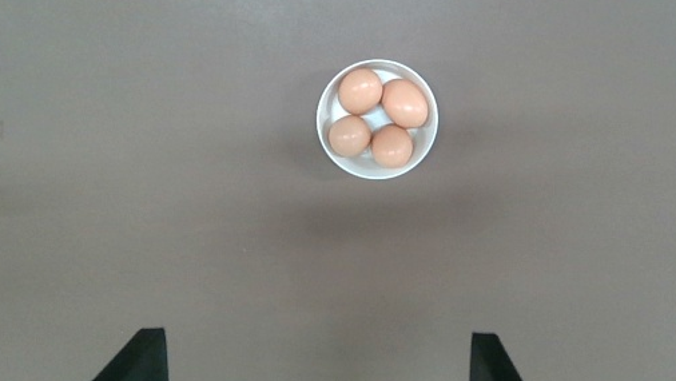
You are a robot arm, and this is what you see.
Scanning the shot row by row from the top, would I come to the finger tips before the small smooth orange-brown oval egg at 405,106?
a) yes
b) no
b
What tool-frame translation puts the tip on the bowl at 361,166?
Right by 1.8 centimetres, then up by 0.6 centimetres, then forward by 36.5 centimetres
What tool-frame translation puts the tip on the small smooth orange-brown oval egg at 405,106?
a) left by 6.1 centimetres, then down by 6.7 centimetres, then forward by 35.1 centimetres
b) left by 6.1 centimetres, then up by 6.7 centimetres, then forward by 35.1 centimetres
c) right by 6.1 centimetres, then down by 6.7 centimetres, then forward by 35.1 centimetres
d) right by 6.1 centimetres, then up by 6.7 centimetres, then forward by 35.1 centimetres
d
